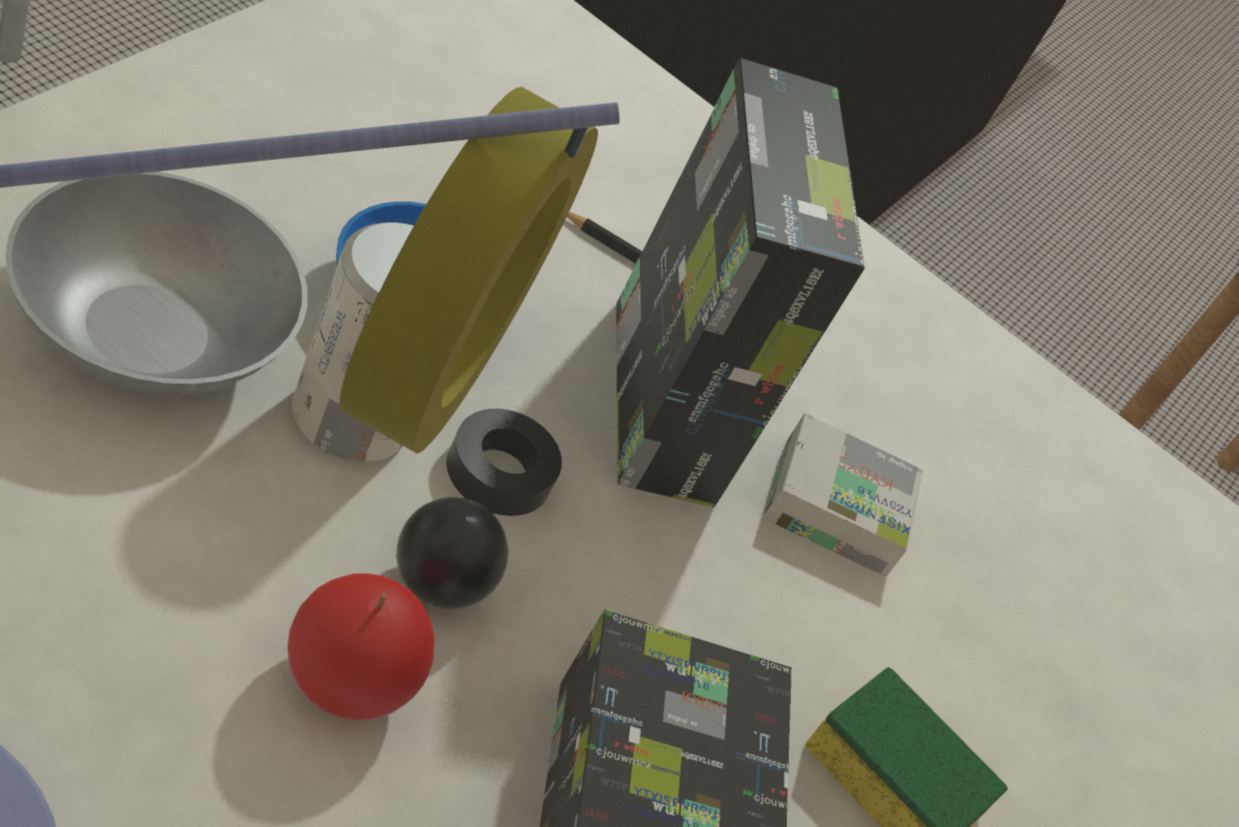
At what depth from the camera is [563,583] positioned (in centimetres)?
95.2

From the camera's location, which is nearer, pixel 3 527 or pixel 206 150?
pixel 206 150

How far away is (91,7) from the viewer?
2120 millimetres

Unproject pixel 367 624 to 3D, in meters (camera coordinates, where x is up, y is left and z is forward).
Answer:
(-0.096, 0.115, 0.812)

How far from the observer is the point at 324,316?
2.973 ft

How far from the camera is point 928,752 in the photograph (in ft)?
3.020

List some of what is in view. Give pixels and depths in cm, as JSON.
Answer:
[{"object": "bowl", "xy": [156, 282], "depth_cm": 98.4}]

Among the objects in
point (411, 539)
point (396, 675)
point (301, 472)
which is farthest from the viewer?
point (301, 472)

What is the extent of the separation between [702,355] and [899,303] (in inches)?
12.72

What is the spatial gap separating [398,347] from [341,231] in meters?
0.571

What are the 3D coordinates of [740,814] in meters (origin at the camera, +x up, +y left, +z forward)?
(-0.183, -0.055, 0.810)

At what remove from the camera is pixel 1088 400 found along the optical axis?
122.4 centimetres

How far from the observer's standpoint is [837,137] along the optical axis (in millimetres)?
961

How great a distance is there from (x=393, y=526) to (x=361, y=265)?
14.5 cm

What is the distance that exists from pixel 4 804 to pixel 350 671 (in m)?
0.156

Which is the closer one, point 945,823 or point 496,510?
point 945,823

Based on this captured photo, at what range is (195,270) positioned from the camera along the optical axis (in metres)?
0.992

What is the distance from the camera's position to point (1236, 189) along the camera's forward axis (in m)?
2.809
